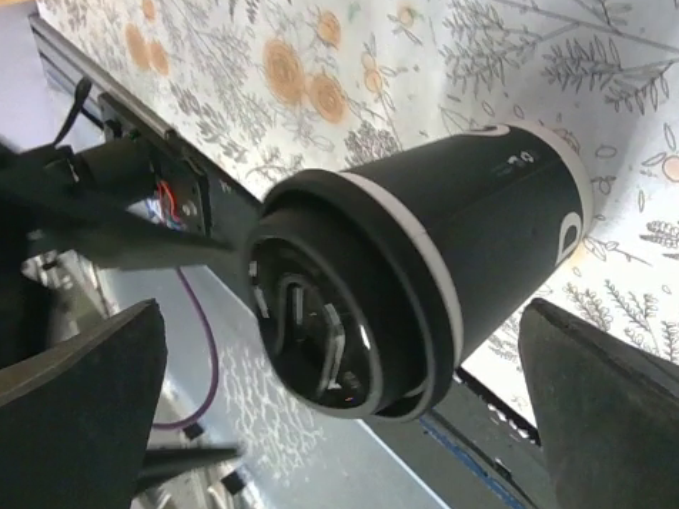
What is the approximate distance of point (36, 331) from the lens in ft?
0.86

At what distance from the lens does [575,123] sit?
0.760 feet

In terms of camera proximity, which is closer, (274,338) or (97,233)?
(274,338)

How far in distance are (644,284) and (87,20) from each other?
550 mm

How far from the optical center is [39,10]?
714 millimetres

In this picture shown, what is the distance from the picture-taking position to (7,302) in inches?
9.56

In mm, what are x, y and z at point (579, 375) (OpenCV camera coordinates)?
(43, 22, 111)

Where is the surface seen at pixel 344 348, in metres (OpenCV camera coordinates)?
(0.002, 0.028, 0.189)

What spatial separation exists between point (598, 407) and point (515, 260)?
10.0 centimetres

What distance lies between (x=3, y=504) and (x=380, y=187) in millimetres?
129

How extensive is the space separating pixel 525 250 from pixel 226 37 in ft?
0.91

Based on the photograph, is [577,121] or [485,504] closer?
[577,121]

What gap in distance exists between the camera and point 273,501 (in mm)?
766

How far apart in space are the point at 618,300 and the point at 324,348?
0.13 m

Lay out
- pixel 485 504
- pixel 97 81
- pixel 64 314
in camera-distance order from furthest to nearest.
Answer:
pixel 97 81 → pixel 485 504 → pixel 64 314

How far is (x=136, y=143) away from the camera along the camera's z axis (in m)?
0.56

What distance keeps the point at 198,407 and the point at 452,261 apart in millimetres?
748

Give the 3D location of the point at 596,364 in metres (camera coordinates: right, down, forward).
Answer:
(0.043, 0.018, 0.103)

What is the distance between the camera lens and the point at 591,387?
105 millimetres

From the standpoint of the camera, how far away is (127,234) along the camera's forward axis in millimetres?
279

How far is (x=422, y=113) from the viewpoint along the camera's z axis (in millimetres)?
291

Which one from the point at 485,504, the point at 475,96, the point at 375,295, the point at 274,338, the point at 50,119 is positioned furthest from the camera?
the point at 50,119

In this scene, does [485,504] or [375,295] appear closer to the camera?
[375,295]
